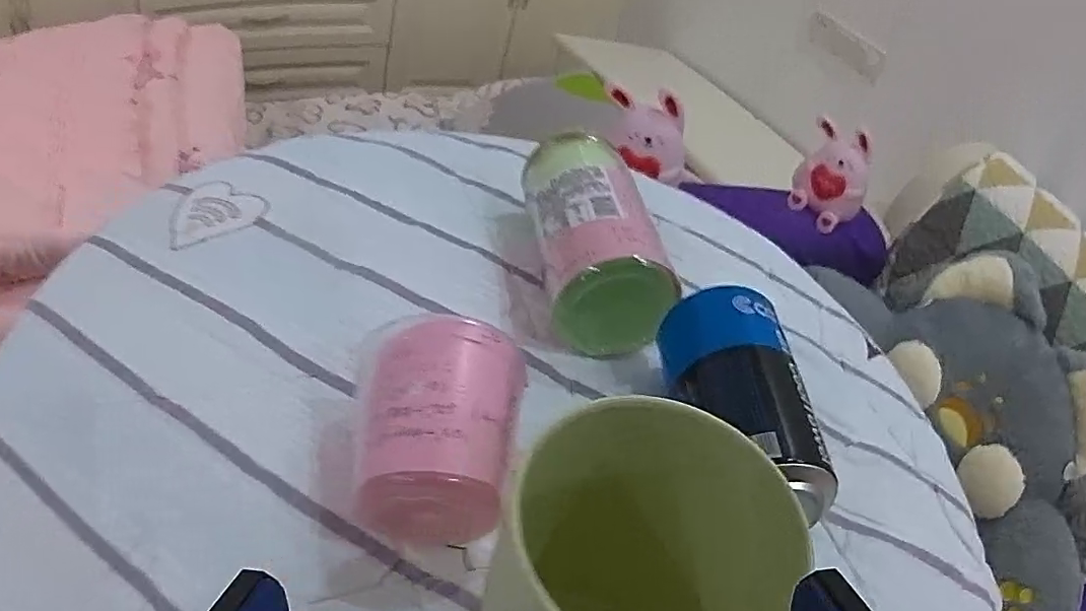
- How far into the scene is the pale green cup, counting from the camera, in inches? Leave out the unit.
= 7.8
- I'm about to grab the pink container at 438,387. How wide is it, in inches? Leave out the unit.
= 2.1
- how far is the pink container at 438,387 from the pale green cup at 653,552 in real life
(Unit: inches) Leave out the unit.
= 3.6
